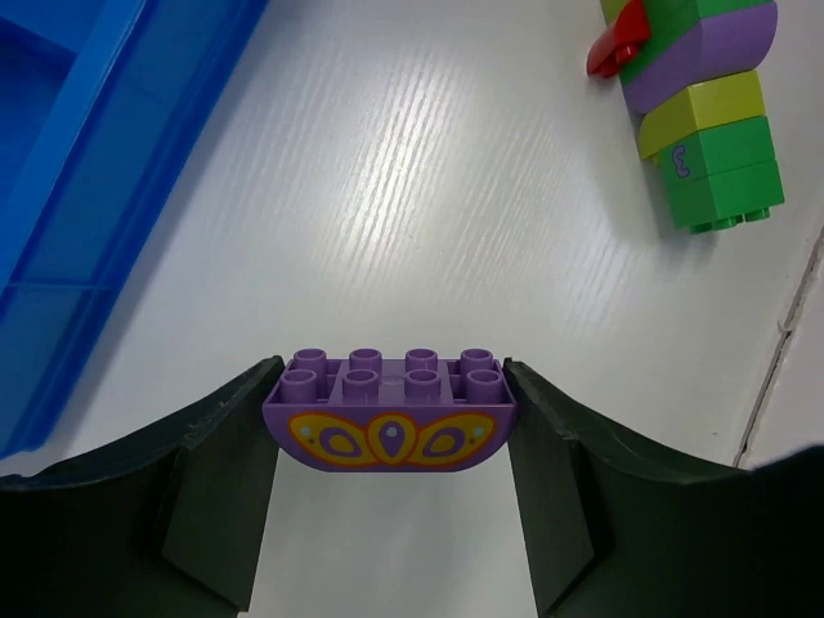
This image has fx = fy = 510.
### What would you say the width of the green brick located at 722,148 is?
a: 40 millimetres
b: 19 millimetres
b

### Depth of the green brick located at 722,148 from the viewer?
a: 440 millimetres
b: 304 millimetres
c: 639 millimetres
d: 209 millimetres
d

### How far is the purple brick located at 421,412 from me, looking through this camera?
a: 245 millimetres
b: 507 millimetres
c: 118 millimetres
d: 57 millimetres
c

### Compute the real length of the purple brick located at 421,412.
a: 60 millimetres
b: 33 millimetres
c: 107 millimetres
a

